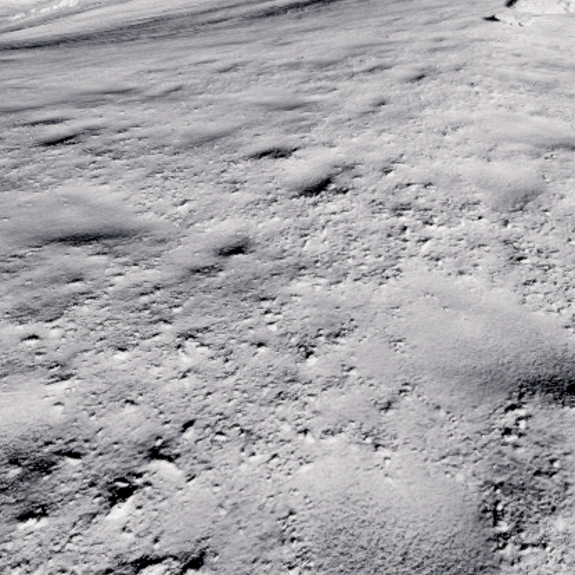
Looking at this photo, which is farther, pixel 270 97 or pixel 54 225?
pixel 270 97

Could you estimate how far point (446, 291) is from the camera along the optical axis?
351cm

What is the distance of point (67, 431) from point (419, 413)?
197 cm

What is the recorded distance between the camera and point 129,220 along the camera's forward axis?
4.66m

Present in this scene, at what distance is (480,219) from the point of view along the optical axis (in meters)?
4.27

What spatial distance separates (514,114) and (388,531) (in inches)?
247

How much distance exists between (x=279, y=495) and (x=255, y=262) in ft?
6.99

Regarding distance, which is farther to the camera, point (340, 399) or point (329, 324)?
point (329, 324)

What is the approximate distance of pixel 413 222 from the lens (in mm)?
4269

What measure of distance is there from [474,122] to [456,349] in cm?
427

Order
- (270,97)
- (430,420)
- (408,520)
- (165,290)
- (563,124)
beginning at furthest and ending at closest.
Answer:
(270,97) > (563,124) > (165,290) > (430,420) > (408,520)

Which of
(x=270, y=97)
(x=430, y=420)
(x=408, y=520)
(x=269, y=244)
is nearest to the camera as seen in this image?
(x=408, y=520)

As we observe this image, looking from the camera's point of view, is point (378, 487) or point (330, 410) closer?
point (378, 487)

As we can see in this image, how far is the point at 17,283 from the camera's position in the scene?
12.3 feet

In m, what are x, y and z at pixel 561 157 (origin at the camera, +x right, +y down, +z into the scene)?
(3.42, -1.62, 5.17)

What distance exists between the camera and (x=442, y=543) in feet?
6.55

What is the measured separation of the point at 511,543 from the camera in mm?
1978

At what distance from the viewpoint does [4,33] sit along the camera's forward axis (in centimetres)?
3886

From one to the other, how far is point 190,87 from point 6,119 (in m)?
3.09

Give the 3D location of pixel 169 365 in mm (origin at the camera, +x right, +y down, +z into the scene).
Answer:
(-740, 492, 2941)

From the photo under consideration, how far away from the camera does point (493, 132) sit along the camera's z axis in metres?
5.69

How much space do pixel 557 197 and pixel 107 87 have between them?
8.57m

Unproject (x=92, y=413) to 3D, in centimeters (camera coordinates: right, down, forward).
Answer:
(-109, 71, 265)
